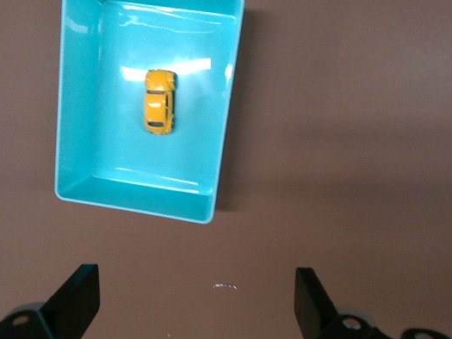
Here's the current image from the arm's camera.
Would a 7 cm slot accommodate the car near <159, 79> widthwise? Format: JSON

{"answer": true}

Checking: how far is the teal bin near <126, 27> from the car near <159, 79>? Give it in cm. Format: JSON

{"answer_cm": 10.7}

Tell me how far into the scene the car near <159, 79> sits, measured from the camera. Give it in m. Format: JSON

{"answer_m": 0.527}

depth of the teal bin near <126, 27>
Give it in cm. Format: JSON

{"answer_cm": 54.1}

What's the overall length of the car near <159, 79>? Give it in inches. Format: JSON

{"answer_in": 4.1}

